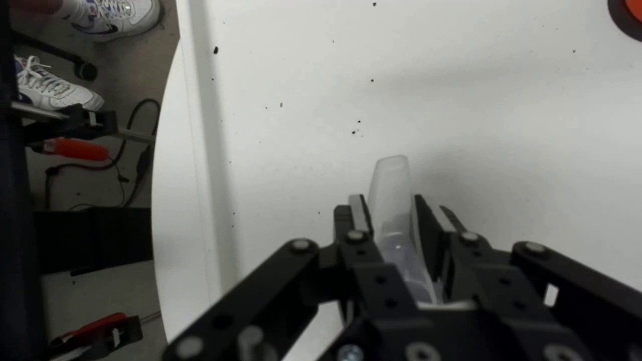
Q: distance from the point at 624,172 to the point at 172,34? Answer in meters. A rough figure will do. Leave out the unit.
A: 1.32
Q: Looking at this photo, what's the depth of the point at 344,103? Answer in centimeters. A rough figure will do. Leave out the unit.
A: 32
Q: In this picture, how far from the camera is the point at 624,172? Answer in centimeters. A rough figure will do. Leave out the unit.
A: 27
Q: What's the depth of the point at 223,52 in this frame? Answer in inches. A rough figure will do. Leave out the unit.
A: 14
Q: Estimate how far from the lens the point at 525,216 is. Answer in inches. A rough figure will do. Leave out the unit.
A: 11
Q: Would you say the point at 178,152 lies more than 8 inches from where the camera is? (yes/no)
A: yes
